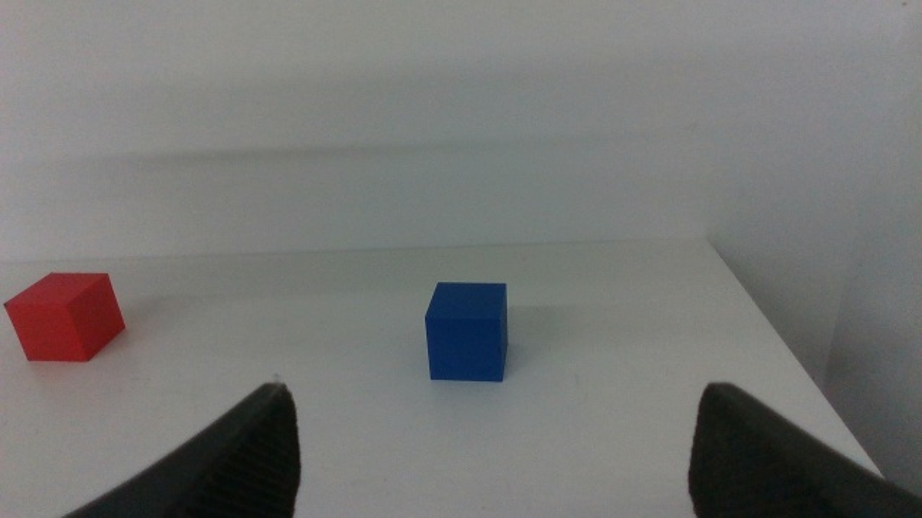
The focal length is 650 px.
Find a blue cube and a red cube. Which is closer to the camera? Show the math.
Blue cube: pixel (466, 315), depth ≈ 42.3 cm
Red cube: pixel (65, 315), depth ≈ 48.4 cm
Compare the depths: 42.3 < 48.4
Answer: blue cube
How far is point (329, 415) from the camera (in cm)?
42.2
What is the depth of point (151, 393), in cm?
45.3
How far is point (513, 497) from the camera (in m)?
0.35
